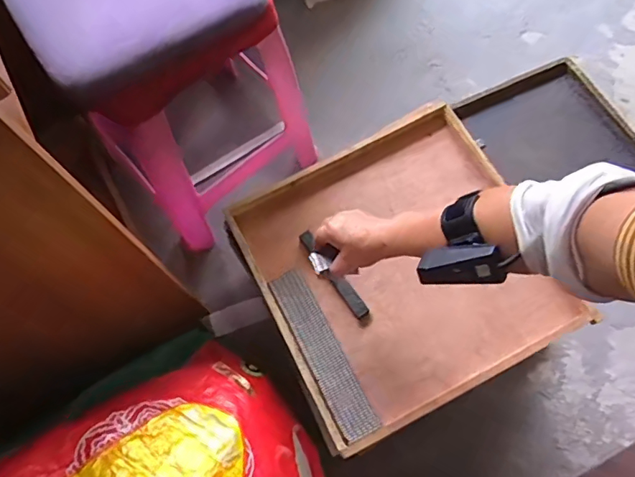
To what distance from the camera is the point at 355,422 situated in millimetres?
631

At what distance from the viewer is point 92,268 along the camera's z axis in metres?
0.52

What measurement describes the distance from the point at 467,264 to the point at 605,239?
0.10 metres

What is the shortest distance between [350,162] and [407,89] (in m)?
0.50

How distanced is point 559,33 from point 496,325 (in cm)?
85.0

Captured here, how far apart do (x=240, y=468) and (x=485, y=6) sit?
3.782 feet

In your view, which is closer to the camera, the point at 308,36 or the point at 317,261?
the point at 317,261

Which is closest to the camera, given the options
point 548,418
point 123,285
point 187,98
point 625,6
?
point 123,285

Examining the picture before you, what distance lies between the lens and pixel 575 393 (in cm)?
86.6

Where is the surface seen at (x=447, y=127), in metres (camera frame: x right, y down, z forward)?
(0.215, -0.183, 0.789)

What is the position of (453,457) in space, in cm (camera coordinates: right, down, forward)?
(23.7, 38.3, 83.5)

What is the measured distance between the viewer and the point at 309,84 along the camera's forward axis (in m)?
1.06

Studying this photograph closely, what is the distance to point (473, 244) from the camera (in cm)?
41.5

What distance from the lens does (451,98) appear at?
3.740 feet

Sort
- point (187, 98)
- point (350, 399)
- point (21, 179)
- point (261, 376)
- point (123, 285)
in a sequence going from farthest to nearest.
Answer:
point (187, 98) > point (261, 376) > point (350, 399) > point (123, 285) > point (21, 179)

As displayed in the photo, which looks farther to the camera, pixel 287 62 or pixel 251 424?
pixel 287 62

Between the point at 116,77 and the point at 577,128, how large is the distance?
946mm

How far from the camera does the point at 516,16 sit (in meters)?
1.17

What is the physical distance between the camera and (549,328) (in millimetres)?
657

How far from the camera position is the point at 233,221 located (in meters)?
0.74

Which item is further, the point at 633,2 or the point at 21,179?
the point at 633,2

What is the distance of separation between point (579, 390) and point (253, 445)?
0.61 metres

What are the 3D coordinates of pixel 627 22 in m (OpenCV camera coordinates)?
(0.762, -0.531, 1.178)
